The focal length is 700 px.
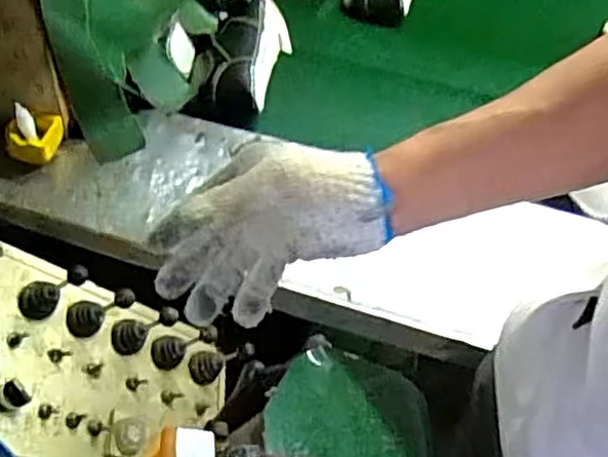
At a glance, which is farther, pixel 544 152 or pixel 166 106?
pixel 166 106

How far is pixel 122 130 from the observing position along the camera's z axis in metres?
0.96

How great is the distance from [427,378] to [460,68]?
0.59m

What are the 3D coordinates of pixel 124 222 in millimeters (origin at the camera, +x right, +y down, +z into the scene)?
(-233, -8, 885)

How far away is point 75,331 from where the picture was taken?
752 mm

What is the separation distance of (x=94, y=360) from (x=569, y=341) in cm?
48.2

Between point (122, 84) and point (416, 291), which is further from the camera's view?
point (122, 84)

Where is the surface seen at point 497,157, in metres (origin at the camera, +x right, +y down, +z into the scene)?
(0.122, -0.046, 0.461)

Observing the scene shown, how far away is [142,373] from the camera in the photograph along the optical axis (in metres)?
0.80

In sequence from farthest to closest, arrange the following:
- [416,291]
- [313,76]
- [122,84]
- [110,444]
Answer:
1. [313,76]
2. [122,84]
3. [416,291]
4. [110,444]

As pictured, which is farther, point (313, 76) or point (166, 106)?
point (313, 76)

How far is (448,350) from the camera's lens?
2.861ft

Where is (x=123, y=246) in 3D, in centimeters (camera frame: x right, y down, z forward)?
(-23.3, 2.3, 88.4)

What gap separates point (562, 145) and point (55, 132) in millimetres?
668

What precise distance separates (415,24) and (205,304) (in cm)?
91.1

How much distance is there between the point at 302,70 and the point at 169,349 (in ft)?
1.78

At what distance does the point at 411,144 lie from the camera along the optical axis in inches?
18.08

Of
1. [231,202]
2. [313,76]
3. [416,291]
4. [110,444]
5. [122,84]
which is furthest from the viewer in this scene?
[313,76]

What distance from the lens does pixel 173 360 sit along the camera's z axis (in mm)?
828

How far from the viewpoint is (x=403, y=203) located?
1.517 feet

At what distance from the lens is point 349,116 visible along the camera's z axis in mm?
1121

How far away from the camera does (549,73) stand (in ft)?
1.52

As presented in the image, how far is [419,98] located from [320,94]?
0.17m
